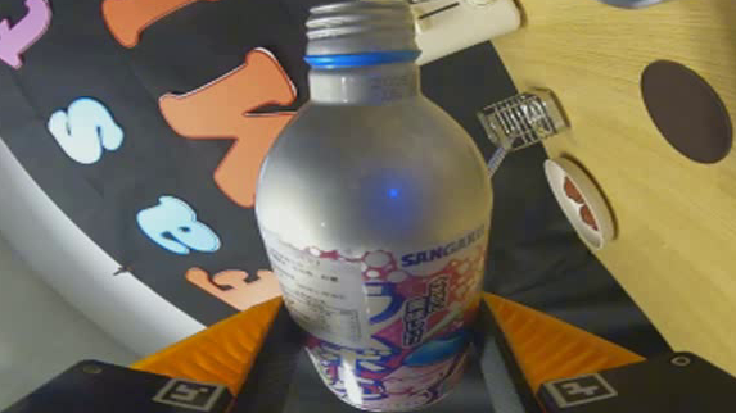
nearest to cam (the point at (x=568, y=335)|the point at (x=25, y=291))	point at (x=568, y=335)
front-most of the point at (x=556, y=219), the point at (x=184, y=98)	point at (x=184, y=98)
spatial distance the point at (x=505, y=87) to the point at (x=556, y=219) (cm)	52
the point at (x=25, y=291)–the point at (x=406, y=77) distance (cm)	188
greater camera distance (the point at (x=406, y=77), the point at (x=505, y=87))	point at (x=505, y=87)
